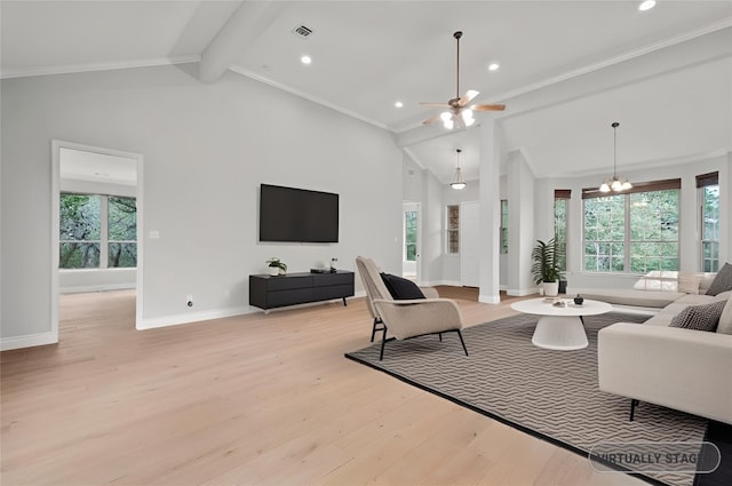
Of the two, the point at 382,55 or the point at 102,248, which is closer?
the point at 382,55

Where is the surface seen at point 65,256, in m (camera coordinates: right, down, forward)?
(-6.98, 0.32, 8.11)

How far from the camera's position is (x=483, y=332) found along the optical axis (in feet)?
13.9

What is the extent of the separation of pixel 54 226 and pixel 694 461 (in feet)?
18.2

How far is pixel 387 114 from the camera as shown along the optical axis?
23.3 ft

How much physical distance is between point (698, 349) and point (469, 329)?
265 cm

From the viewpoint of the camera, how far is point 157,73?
4520 millimetres

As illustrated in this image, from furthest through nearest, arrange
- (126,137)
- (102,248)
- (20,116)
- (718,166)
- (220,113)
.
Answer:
1. (102,248)
2. (718,166)
3. (220,113)
4. (126,137)
5. (20,116)

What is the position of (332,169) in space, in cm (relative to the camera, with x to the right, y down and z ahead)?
(-64, -139, 661)

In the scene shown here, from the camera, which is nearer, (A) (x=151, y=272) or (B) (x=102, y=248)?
(A) (x=151, y=272)

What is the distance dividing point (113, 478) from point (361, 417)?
127cm

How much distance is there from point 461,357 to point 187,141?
443cm

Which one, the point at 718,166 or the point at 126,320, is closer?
the point at 126,320

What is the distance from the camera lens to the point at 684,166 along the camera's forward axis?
6812 mm

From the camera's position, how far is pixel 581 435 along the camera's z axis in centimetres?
193

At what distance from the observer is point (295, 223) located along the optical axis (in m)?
5.96

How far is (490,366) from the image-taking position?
303cm

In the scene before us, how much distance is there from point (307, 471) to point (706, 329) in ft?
7.80

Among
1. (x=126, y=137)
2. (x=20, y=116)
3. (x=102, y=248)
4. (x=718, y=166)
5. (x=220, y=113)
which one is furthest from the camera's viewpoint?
(x=102, y=248)

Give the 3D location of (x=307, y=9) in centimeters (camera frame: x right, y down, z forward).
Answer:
(-66, -262, 392)

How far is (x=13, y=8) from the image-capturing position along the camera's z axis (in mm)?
2617

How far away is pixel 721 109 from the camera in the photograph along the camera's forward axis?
534 centimetres

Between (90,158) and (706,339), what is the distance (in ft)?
29.3
